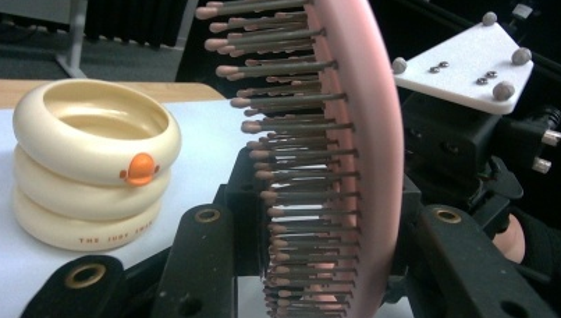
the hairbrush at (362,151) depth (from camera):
6.6 centimeters.
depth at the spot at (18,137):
17.8 centimeters.
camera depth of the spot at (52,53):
159.3 centimeters.
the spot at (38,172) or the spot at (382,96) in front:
The spot at (382,96).
